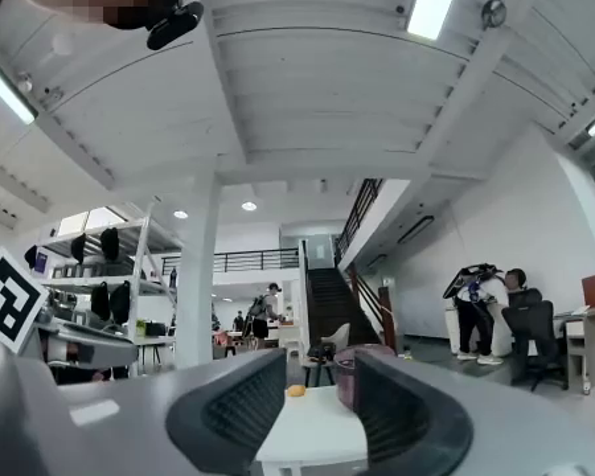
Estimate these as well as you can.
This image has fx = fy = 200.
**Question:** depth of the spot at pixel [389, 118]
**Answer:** 1.70 metres

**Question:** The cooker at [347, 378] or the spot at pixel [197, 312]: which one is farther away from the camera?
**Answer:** the spot at pixel [197, 312]

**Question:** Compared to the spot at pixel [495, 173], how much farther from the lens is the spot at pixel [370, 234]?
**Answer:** 1.82 metres

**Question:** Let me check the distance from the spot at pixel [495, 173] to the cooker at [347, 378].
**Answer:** 3.17 metres

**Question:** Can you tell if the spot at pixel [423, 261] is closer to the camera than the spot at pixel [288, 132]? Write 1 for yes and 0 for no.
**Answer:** 0

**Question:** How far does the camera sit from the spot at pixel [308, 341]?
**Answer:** 3.07 metres

